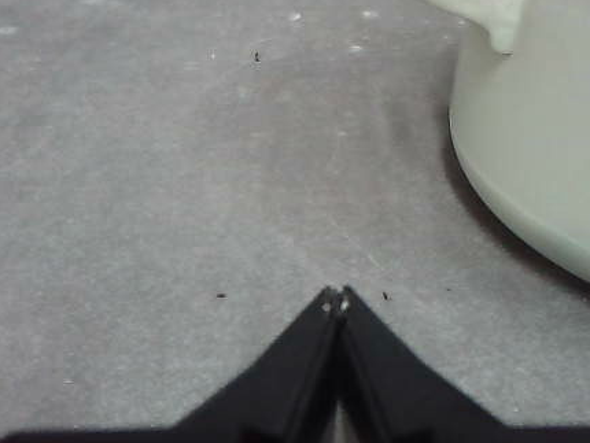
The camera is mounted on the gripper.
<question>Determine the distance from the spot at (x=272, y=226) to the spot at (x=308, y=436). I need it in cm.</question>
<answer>22.2 cm</answer>
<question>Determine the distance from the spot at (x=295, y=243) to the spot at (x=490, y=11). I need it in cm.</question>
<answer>13.8 cm</answer>
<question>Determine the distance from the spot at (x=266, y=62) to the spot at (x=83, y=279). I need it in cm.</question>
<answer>23.3 cm</answer>
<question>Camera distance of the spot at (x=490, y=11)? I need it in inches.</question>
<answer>8.9 in</answer>
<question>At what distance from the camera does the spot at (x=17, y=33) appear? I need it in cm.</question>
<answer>51.9 cm</answer>
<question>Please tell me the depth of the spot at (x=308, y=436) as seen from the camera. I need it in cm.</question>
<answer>9.2 cm</answer>
